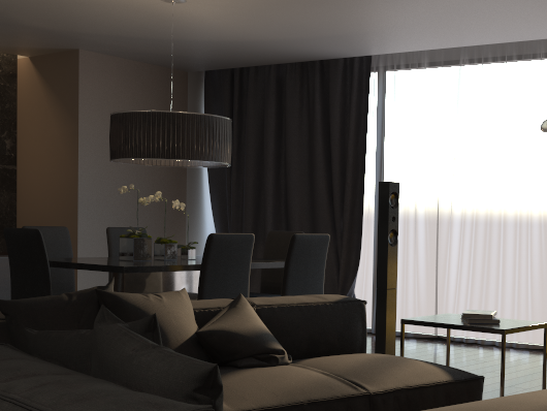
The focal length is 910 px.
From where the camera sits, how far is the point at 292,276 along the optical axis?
579cm

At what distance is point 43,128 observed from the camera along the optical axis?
340 inches

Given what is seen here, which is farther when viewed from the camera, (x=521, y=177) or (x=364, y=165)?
(x=364, y=165)

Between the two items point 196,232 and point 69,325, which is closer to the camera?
point 69,325

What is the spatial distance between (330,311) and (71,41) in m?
4.48

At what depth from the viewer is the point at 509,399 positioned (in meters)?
3.17

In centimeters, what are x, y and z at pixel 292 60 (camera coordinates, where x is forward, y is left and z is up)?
(839, -19, 131)

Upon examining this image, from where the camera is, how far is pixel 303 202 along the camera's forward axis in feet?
28.7

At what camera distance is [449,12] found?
626cm

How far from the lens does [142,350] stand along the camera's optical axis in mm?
2167

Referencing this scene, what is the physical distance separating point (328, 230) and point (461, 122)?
1.64 meters

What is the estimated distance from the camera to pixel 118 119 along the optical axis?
604 centimetres

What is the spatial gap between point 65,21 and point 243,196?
2.71 meters

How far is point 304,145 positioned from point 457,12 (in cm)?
281

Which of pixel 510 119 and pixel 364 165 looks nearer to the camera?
pixel 510 119

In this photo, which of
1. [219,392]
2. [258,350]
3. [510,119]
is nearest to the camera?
[219,392]

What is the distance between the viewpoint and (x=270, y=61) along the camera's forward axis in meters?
8.49

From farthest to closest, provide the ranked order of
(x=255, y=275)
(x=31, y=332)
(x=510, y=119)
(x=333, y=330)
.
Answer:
1. (x=255, y=275)
2. (x=510, y=119)
3. (x=333, y=330)
4. (x=31, y=332)

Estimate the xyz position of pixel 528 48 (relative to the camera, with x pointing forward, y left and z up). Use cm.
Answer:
(753, -214, 132)

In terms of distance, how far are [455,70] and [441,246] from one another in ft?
5.09

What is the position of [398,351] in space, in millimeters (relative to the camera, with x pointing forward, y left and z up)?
(7287, -1019, -1189)

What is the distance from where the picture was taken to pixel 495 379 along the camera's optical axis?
5.99 m

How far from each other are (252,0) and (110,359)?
171 inches
